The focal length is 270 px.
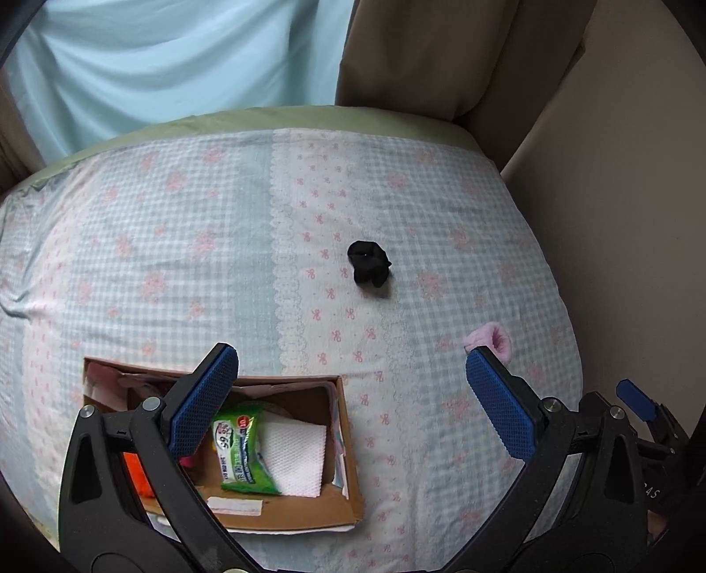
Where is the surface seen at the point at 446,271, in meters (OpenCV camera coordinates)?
(0.151, 0.003, 0.431)

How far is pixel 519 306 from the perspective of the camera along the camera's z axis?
1.396ft

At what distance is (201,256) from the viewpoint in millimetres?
369

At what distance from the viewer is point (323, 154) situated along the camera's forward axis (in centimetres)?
49.6

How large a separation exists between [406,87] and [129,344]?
2.574ft

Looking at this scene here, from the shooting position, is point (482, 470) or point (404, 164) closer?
point (482, 470)

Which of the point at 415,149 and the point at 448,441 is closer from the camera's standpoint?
the point at 448,441

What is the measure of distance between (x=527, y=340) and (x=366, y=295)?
30.3 centimetres

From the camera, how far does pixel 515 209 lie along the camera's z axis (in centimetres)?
53.0

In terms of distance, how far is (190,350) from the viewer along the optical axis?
0.313 meters

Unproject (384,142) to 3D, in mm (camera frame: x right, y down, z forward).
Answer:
(64, -273, 537)

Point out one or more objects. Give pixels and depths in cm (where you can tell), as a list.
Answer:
- fluffy pink scrunchie (497, 340): 35.1 cm
- black scrunchie (369, 263): 36.7 cm
- white tissue (296, 459): 26.2 cm
- cardboard box (349, 450): 21.9 cm
- orange pompom (135, 470)
- green packet (241, 454): 22.2 cm

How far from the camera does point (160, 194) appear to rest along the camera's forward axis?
0.402m

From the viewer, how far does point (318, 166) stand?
18.95 inches

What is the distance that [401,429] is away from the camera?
318 mm

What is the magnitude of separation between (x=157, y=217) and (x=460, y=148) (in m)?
0.677

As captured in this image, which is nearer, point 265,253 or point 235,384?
point 235,384

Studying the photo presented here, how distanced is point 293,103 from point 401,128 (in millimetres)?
412
